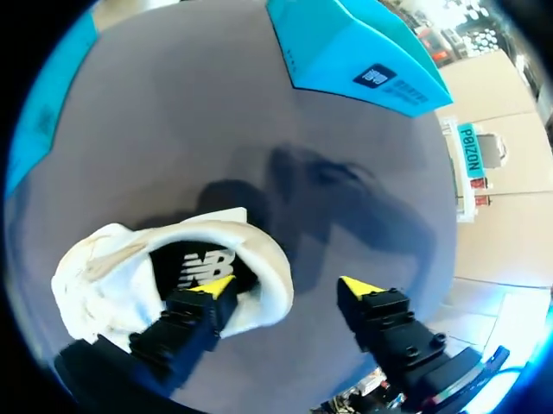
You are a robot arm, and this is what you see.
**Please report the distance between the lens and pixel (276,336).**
20.7cm

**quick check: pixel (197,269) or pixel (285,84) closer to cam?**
pixel (197,269)

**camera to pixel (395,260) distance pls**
30.1cm

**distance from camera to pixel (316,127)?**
23.1cm

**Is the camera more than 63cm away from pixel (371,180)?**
no

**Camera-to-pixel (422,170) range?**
35.5cm

